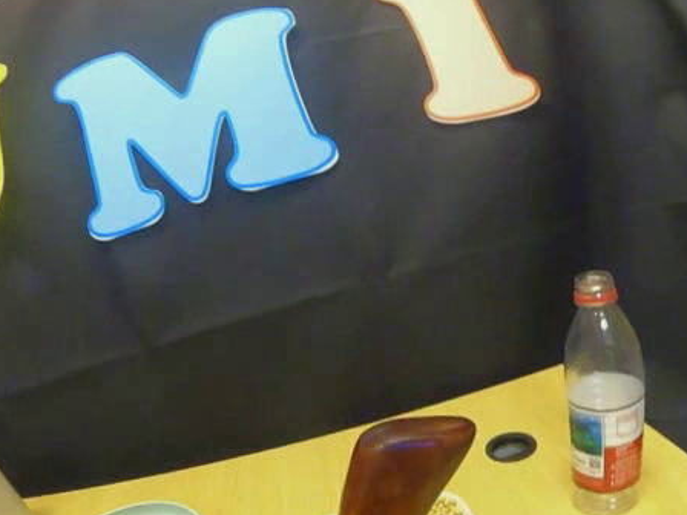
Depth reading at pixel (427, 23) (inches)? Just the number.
25.4

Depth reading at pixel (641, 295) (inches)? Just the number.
24.6

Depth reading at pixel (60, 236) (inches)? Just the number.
24.5

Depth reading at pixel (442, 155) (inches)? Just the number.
25.8

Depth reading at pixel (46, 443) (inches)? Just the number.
24.8

